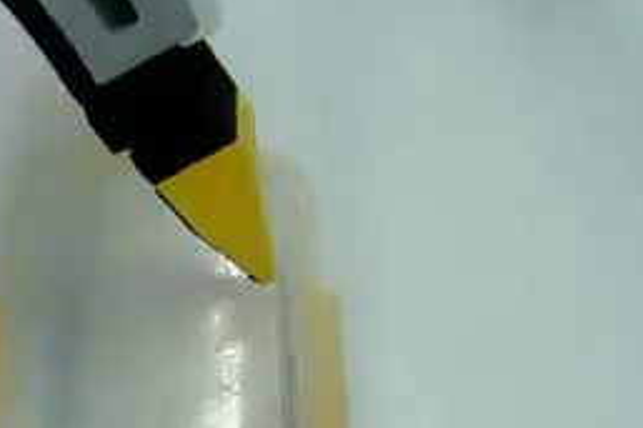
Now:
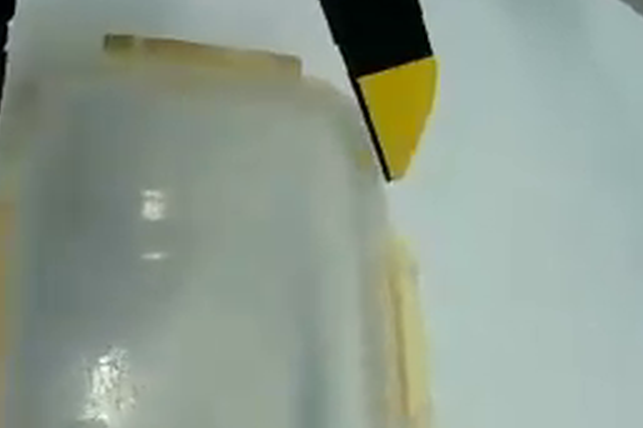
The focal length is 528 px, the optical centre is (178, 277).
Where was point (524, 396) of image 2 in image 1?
[537, 384]
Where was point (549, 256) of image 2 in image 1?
[557, 236]
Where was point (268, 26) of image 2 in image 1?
[247, 69]
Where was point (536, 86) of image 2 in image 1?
[531, 58]
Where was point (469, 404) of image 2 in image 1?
[475, 400]
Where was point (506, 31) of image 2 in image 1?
[494, 7]
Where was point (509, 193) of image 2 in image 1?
[506, 181]
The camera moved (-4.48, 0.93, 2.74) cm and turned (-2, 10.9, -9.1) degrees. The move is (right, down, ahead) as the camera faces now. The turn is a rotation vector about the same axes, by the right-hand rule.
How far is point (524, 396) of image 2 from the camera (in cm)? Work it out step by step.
Same point in image 1: (537, 384)
Lens distortion: too large to triangulate
Depth by eye ≈ 20.7 cm
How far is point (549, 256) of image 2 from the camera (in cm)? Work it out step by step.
Same point in image 1: (557, 236)
Lens distortion: too large to triangulate
Depth by eye ≈ 23.8 cm
